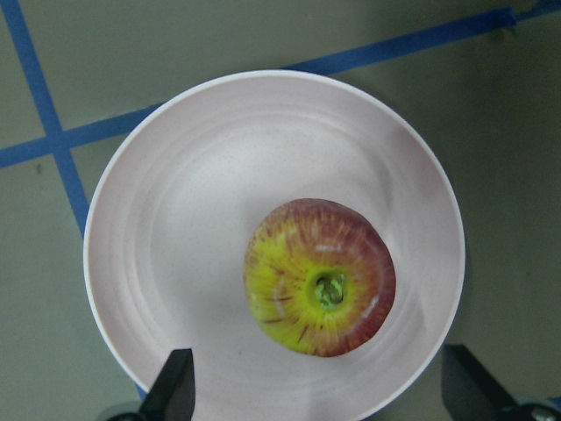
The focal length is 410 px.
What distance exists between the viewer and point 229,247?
23.2cm

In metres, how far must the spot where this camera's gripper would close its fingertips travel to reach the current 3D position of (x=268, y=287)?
0.033

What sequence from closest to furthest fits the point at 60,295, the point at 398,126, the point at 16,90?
the point at 398,126, the point at 16,90, the point at 60,295

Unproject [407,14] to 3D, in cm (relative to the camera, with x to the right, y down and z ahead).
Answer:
(6.5, -10.4, 21.5)

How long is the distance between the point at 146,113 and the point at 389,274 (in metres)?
0.154

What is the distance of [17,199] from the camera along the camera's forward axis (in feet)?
0.760

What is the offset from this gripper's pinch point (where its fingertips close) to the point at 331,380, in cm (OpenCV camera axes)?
(1.6, 4.2, 7.9)

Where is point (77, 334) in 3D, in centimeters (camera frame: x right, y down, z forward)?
(-12.6, 7.6, 24.6)

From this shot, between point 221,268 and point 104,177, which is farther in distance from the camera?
point 221,268

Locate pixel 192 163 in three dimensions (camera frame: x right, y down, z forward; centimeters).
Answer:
(-5.0, -2.5, 22.1)

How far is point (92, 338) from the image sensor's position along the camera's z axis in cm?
24.7

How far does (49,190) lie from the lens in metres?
0.231

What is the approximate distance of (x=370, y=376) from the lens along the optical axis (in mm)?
233

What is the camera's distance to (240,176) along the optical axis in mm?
225

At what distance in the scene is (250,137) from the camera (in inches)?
8.62

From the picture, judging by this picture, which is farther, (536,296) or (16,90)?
(536,296)

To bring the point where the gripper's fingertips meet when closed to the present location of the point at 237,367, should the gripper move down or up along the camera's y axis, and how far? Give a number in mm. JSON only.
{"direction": "down", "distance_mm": 36}

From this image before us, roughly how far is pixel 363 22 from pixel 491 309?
18.2cm

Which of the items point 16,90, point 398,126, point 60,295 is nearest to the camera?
point 398,126

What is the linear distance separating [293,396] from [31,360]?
0.534ft

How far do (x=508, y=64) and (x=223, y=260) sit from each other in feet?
0.629

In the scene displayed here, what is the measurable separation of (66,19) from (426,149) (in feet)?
0.657

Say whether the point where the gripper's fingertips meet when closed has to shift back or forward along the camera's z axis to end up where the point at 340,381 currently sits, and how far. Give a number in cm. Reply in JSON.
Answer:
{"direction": "forward", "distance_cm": 7.8}

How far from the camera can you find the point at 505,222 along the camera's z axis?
23.5cm

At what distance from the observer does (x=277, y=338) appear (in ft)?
0.565

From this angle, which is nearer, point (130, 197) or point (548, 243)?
point (130, 197)

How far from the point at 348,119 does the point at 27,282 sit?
209mm
